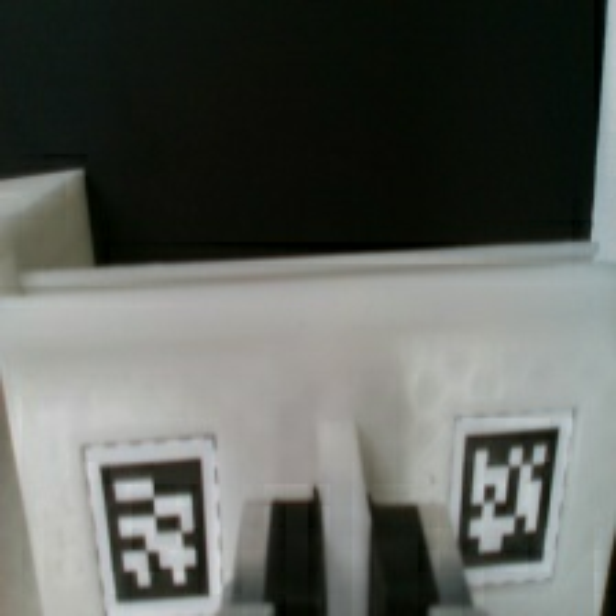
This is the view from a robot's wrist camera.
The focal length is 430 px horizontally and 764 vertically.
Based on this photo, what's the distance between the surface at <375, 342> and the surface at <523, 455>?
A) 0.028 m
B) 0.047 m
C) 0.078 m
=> B)
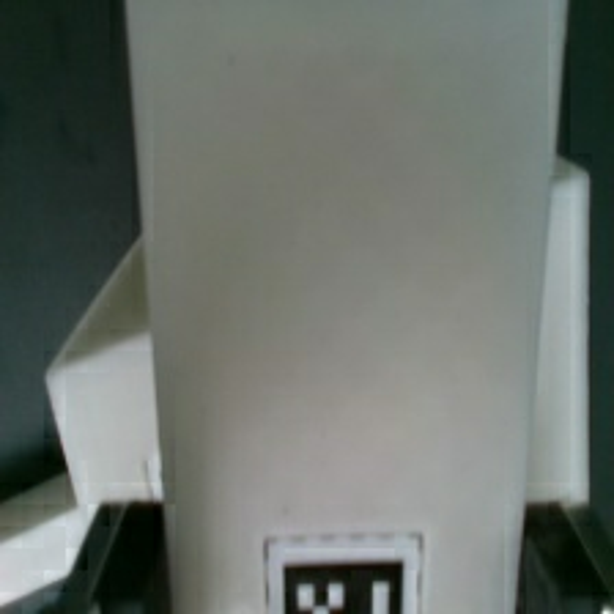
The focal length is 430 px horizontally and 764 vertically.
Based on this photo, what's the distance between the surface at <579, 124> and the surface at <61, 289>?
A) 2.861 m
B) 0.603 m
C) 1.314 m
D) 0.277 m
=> D)
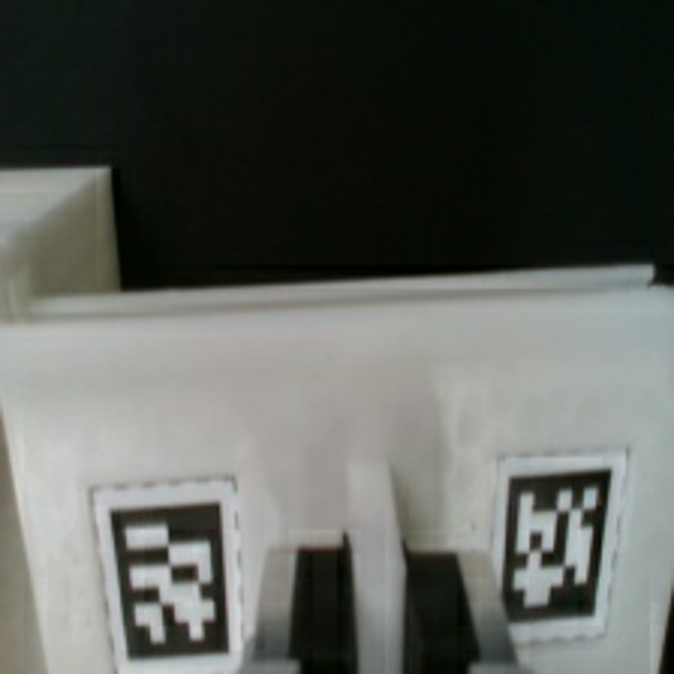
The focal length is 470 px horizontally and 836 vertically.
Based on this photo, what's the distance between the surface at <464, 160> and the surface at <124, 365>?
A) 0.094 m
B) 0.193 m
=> A)
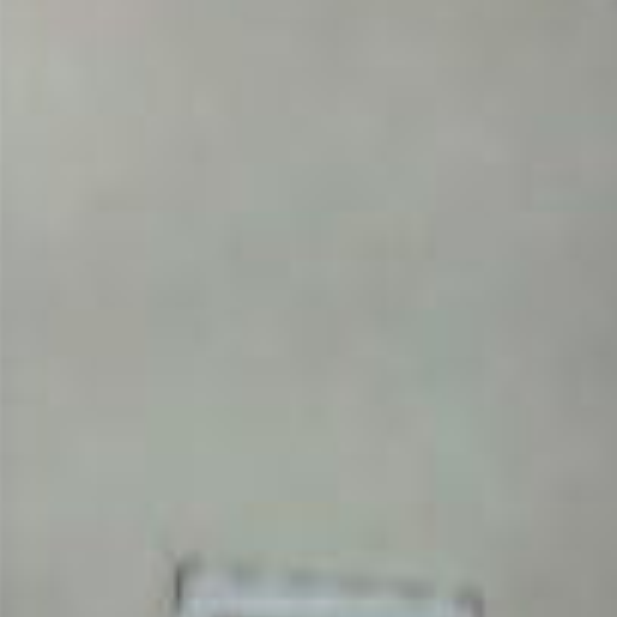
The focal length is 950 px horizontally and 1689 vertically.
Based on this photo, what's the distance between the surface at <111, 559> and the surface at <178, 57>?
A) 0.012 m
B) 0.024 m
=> B)
